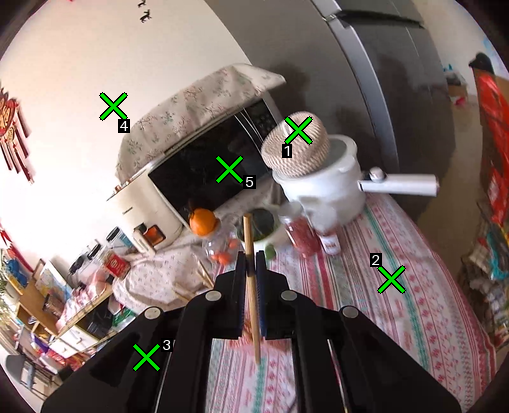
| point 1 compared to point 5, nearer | point 1 |
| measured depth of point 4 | 69.1cm |
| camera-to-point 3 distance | 4.3cm |
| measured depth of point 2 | 31.5cm |
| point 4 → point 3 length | 107.4cm |
